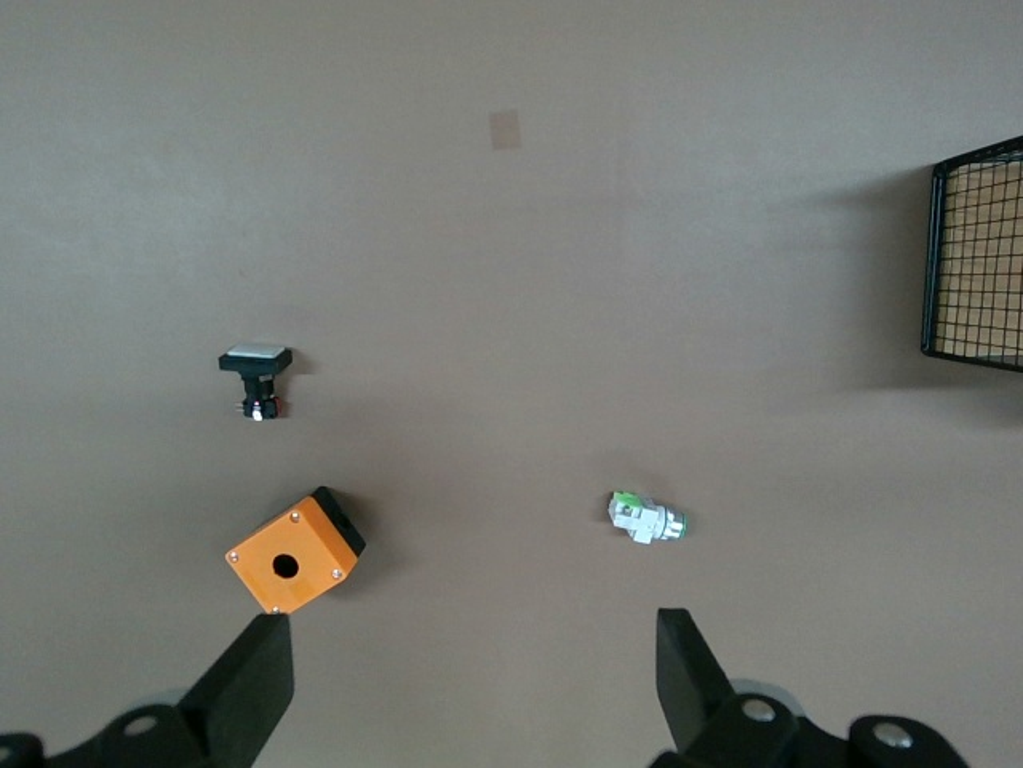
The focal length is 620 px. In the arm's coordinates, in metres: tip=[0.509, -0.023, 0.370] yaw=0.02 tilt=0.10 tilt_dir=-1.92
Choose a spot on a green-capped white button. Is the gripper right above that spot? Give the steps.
Green-capped white button: at (643, 516)
Spot straight below the gripper: (521, 380)
Gap right in the image ~ 0.104 m
Gap up in the image ~ -0.113 m
Image right, in the arm's axes = (cos(yaw), sin(yaw)) = (cos(0.02), sin(0.02)) = (1.000, 0.020)
Image up, in the arm's axes = (-sin(yaw), cos(yaw)) = (-0.020, 1.000)
Move = gap right * image right + gap up * image up = 0.104 * (1.000, 0.020) + (-0.113) * (-0.020, 1.000) = (0.106, -0.111) m
New position = tip + move = (0.509, -0.023) + (0.106, -0.111) = (0.615, -0.134) m
Distance to move = sqrt(0.106**2 + (-0.111)**2) = 0.153 m
Lined up (within 0.02 m)? 0.153 >= 0.02, so no
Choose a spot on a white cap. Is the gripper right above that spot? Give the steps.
White cap: at (258, 380)
Spot straight below the gripper: (521, 380)
Gap right in the image ~ -0.223 m
Gap up in the image ~ 0.007 m
Image right, in the arm's axes = (cos(yaw), sin(yaw)) = (cos(0.02), sin(0.02)) = (1.000, 0.020)
Image up, in the arm's axes = (-sin(yaw), cos(yaw)) = (-0.020, 1.000)
Move = gap right * image right + gap up * image up = -0.223 * (1.000, 0.020) + 0.007 * (-0.020, 1.000) = (-0.223, 0.003) m
New position = tip + move = (0.509, -0.023) + (-0.223, 0.003) = (0.286, -0.020) m
Distance to move = sqrt((-0.223)**2 + 0.003**2) = 0.223 m
Lined up (within 0.02 m)? 0.223 >= 0.02, so no
